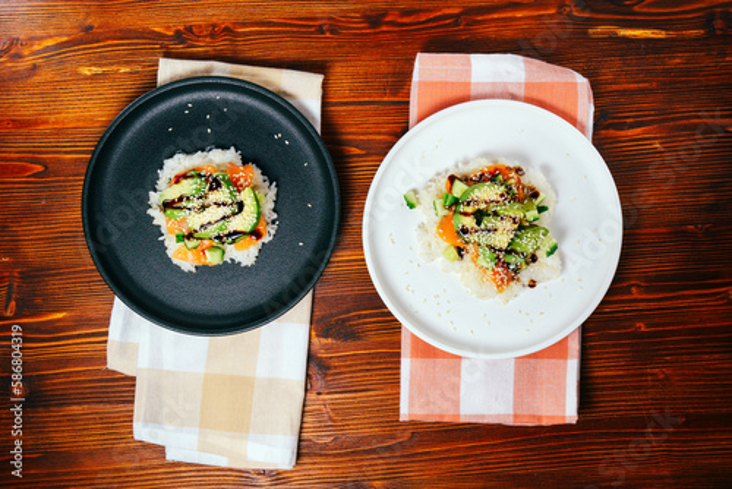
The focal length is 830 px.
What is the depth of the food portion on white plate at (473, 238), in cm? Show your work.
Edge pixels: (403, 198), (555, 198)
Real size ≈ 15.0 cm
Apparent size = 555 - 403 = 152 px
Depth = focal length × real size / apparent size = 830 × 15.0 / 152 = 81.9 cm
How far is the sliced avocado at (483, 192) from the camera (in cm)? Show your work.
Edge pixels: (460, 195), (507, 195)
Real size ≈ 4.6 cm
Apparent size = 507 - 460 = 47 px
Depth = focal length × real size / apparent size = 830 × 4.6 / 47 = 81.2 cm
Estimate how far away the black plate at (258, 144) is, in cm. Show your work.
Edge pixels: (210, 75), (210, 336)
Real size ≈ 26.6 cm
Apparent size = 336 - 75 = 261 px
Depth = focal length × real size / apparent size = 830 × 26.6 / 261 = 84.6 cm
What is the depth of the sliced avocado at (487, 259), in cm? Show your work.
Edge pixels: (476, 254), (499, 260)
Real size ≈ 2.3 cm
Apparent size = √((499 - 476)² + (260 - 254)²) = 24 px
Depth = focal length × real size / apparent size = 830 × 2.3 / 24 = 79.5 cm
